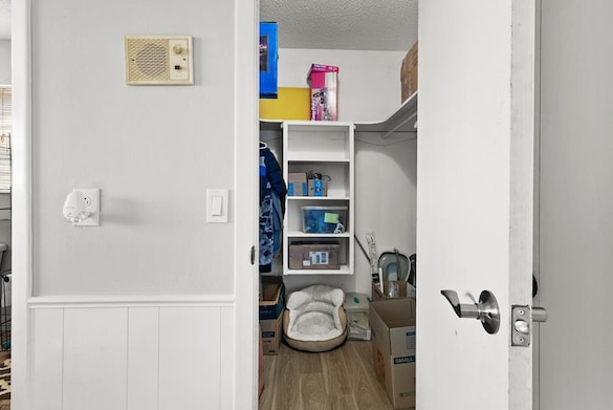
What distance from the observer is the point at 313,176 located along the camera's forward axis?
9.73ft

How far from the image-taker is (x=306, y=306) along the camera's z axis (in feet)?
9.58

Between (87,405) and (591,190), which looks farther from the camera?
(87,405)

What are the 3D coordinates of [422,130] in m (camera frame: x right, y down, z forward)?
(0.40, -0.25, 1.16)

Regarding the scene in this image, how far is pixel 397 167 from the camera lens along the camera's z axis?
10.4 ft

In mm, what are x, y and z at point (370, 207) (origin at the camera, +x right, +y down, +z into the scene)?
(597, 20, 3156)

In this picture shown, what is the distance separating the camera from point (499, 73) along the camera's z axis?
2.07 feet

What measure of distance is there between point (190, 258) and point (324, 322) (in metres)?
1.93

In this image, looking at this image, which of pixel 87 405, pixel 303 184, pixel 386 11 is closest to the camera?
pixel 87 405

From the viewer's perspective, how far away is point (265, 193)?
2.21 meters

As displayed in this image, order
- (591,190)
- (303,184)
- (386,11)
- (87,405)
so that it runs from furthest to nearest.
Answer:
(303,184), (386,11), (87,405), (591,190)

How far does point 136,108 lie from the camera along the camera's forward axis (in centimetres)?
113

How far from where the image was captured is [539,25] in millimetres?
743

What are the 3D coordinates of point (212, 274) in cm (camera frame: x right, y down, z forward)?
(-31, 23, 113)

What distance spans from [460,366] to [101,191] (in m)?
1.17

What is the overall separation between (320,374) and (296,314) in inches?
24.9

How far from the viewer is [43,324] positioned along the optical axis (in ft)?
3.67

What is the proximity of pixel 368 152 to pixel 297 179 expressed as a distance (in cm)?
74

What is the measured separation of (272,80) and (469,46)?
95 cm

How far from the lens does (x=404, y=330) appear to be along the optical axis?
1.86 m

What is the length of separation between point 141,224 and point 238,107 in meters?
0.50

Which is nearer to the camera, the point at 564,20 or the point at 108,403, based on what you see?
the point at 564,20
